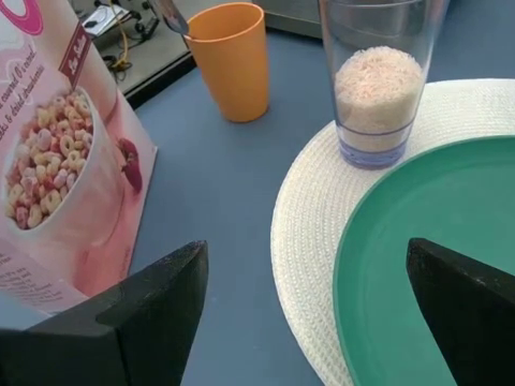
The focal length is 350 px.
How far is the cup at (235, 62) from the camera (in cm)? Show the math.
Real size: about 6.9 cm
Edges: (198, 65), (266, 60)
Size in the image = sqrt((266 - 198)^2 + (65 - 60)^2) = 68 px
Distance = focal length * real size / size in the image = 350 * 6.9 / 68 = 35.5 cm
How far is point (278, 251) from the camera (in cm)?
27.6
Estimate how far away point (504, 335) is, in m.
0.066
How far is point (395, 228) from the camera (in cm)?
25.7
